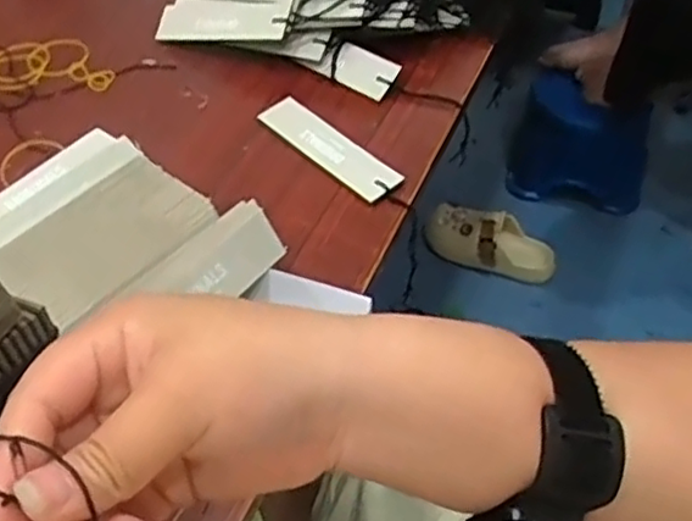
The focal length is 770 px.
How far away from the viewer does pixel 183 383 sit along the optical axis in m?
0.222

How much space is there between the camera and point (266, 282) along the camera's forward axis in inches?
17.90

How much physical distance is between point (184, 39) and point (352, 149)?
19.6 centimetres

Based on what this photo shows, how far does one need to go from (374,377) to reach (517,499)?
83 mm

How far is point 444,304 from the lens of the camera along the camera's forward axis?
4.652 feet

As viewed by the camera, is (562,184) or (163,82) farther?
(562,184)

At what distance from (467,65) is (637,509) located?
417mm

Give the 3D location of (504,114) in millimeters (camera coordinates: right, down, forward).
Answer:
(290, -266, 1406)

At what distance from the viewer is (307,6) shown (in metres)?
0.626

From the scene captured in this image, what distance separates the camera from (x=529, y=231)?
1.478 meters

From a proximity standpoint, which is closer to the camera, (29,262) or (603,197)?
(29,262)

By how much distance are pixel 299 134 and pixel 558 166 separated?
1.030 meters

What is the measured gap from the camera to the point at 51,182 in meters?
0.478

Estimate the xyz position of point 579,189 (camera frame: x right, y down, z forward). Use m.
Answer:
(0.466, -0.141, 1.538)

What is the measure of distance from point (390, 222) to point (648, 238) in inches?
42.92

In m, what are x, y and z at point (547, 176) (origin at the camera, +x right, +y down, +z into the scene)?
(0.400, -0.167, 1.529)

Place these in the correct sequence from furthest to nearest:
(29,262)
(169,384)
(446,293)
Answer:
(446,293) > (29,262) > (169,384)

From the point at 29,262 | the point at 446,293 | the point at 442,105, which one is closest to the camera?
the point at 29,262

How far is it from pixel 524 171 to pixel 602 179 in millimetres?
151

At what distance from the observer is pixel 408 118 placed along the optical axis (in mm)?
595

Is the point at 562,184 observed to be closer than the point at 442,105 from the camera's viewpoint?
No

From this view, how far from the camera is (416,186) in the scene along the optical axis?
1.755 ft

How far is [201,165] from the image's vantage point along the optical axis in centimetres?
57.3
